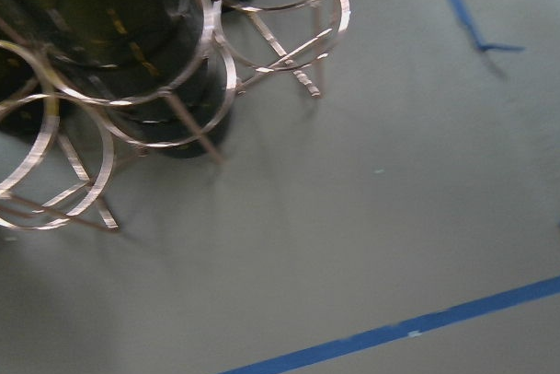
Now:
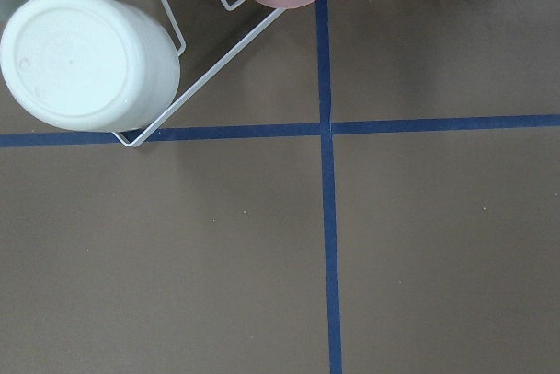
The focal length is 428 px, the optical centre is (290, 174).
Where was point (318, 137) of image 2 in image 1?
out of view
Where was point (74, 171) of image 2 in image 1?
out of view
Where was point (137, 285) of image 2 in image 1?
out of view
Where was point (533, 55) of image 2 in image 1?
[227, 289]
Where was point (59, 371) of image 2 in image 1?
out of view
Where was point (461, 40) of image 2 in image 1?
[137, 293]
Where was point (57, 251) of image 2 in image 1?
out of view
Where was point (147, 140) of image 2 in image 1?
out of view
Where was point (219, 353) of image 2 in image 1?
out of view
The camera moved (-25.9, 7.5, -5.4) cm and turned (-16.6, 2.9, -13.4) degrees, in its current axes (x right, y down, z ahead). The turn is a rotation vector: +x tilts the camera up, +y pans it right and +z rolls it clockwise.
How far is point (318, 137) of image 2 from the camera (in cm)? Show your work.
In image 1: out of view, so can't triangulate
Depth ≈ 34.0 cm
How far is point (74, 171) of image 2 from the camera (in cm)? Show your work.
In image 1: out of view, so can't triangulate
Depth ≈ 33.4 cm
